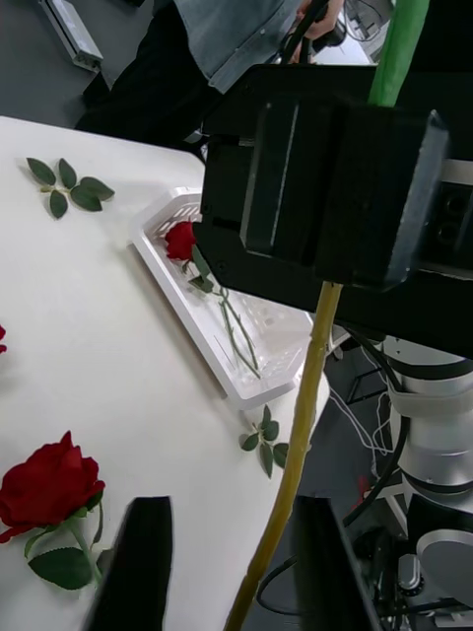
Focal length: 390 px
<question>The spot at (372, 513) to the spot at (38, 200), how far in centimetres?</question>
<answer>266.9 cm</answer>
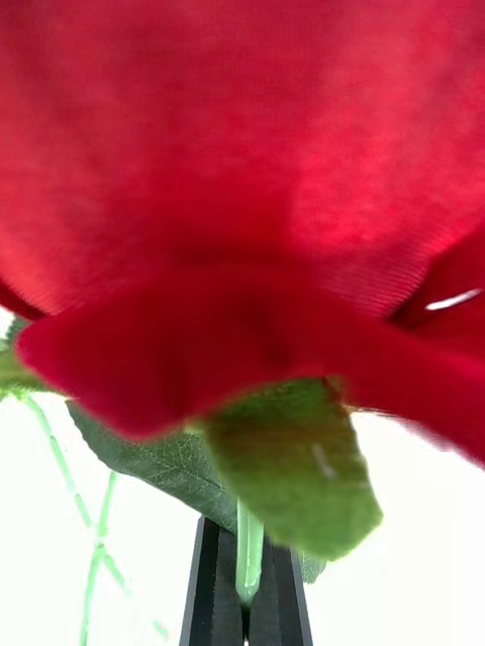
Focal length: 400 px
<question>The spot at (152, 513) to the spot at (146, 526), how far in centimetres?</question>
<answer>1.0 cm</answer>
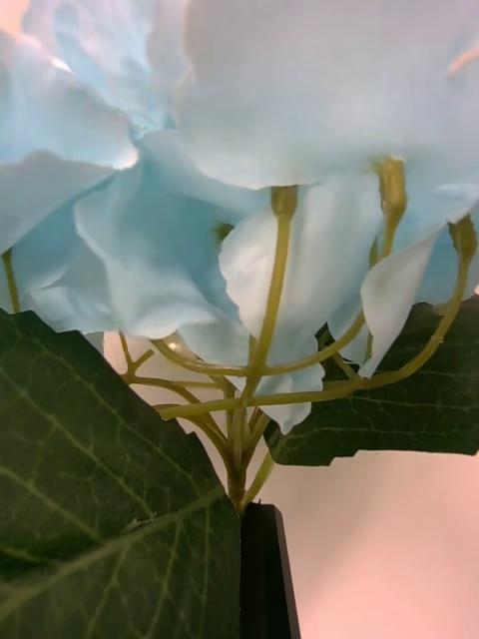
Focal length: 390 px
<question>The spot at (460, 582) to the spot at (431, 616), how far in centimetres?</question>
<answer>2.3 cm</answer>
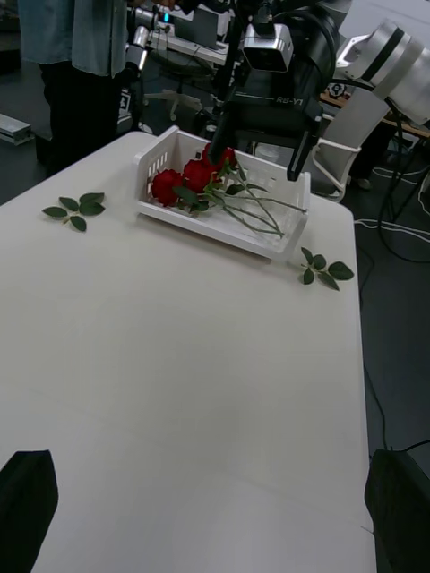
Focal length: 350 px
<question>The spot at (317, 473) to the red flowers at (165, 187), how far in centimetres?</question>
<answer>59.5 cm</answer>
